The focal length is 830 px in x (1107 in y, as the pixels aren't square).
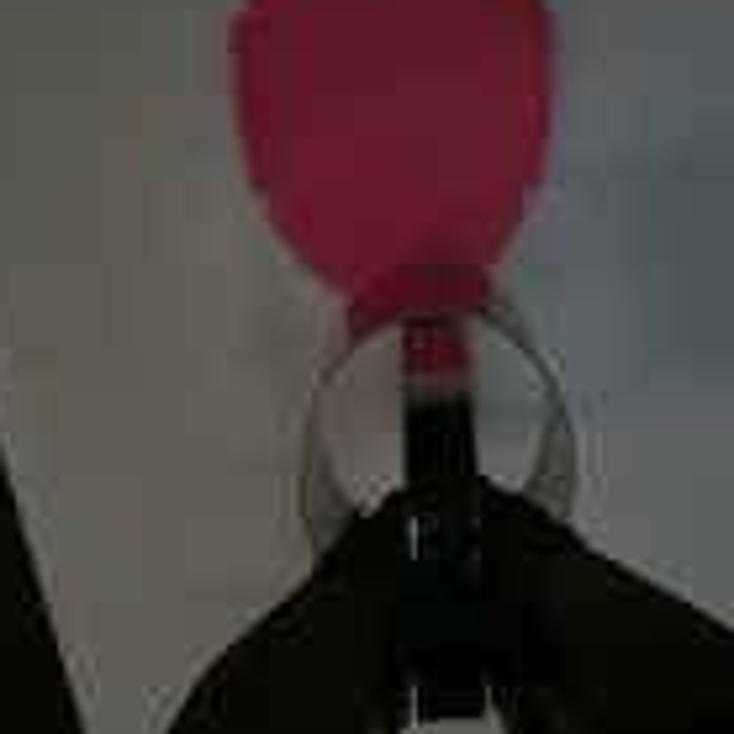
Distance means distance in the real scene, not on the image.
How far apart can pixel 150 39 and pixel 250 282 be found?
0.180 ft

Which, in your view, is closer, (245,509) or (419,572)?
(419,572)

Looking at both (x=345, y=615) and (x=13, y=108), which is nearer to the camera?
(x=345, y=615)

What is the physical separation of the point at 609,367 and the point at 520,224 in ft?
0.139

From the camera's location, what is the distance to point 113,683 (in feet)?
0.875

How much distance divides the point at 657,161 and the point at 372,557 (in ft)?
0.505

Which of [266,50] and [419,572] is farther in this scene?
[266,50]

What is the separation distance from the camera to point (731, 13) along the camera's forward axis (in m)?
0.221

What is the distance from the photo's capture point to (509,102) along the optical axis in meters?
0.223

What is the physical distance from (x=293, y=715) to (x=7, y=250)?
19.4cm

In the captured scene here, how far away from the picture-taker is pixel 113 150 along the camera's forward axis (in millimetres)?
232

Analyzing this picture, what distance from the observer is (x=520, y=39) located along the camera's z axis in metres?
0.220

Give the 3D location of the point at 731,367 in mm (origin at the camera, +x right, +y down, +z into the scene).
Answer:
(107, 0, 239)

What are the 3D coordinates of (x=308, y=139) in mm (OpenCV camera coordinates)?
(-16, -46, 227)

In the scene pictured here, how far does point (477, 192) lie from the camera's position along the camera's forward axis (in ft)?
0.748

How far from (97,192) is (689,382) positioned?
17.5 centimetres

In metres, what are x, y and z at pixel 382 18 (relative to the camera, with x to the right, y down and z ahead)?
(0.004, -0.068, 0.219)

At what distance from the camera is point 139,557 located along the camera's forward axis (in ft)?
0.842

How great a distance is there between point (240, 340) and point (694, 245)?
131 millimetres

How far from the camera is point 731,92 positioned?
0.225 meters

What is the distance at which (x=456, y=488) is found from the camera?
0.114 metres
